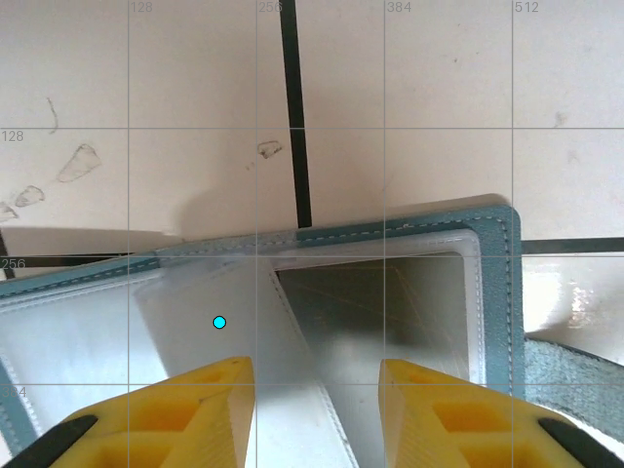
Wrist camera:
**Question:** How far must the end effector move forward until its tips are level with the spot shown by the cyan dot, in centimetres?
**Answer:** 1.9 cm.

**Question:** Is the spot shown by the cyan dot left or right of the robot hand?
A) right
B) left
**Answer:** B

